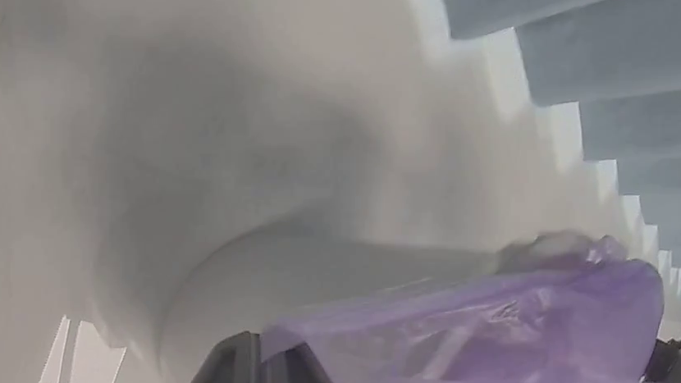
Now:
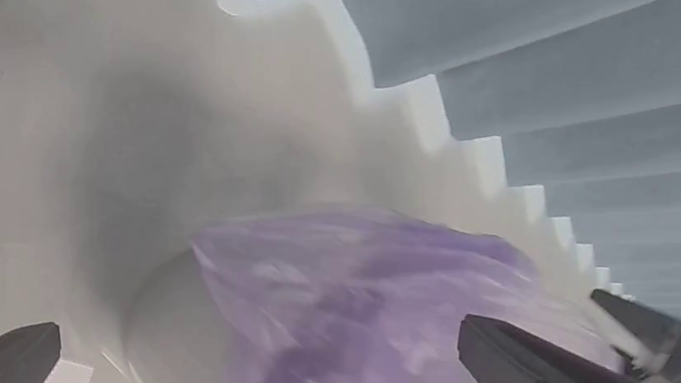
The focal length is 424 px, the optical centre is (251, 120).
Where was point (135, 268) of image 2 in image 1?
[170, 255]
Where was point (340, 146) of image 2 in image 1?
[409, 109]
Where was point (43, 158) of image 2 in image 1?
[56, 122]
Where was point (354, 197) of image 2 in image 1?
[423, 168]
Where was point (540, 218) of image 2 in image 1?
[610, 197]
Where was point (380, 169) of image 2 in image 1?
[451, 136]
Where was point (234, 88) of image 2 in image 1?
[288, 37]
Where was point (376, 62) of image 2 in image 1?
[452, 10]
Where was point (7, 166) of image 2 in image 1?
[12, 133]
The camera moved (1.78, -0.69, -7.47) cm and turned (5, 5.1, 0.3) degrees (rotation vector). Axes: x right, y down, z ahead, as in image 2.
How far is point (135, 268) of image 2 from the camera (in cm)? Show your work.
In image 1: (170, 255)
Lens distortion: too large to triangulate
Depth by eye ~ 36.5 cm
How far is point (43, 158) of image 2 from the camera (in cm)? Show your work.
In image 1: (56, 122)
Lens distortion: too large to triangulate
Depth by eye ~ 34.0 cm
